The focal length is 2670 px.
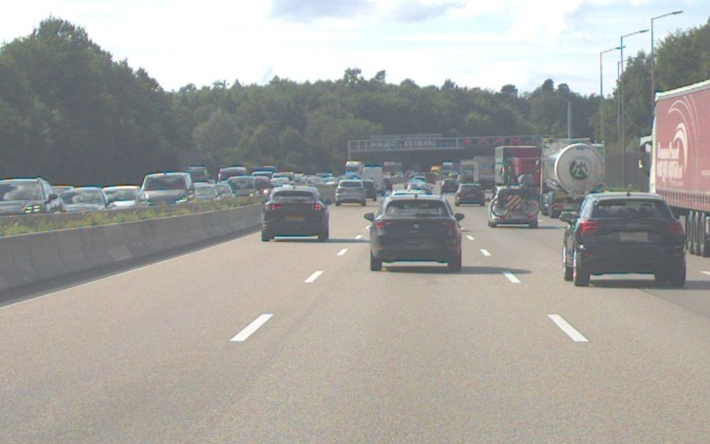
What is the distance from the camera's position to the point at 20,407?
1860 centimetres

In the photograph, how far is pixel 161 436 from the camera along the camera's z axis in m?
16.6

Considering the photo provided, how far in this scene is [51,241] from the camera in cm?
4313

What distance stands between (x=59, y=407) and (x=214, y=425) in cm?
186

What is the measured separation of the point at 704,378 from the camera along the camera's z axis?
852 inches

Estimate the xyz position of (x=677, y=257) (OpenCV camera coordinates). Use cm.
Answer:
(493, 53, 4070)

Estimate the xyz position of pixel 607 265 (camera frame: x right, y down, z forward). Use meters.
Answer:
(3.98, 0.68, 42.00)

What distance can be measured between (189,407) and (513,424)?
2.53 metres

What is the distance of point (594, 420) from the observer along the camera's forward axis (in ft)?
57.8

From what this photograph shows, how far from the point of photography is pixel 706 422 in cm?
1760

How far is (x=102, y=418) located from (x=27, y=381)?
11.4 feet

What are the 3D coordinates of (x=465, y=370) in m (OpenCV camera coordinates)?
(0.95, 1.25, 22.75)

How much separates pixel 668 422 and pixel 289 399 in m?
3.30

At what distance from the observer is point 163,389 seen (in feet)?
67.0

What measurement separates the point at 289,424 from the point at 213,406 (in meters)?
1.53

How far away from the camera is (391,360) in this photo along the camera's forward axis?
23884 millimetres

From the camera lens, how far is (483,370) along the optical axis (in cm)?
2275
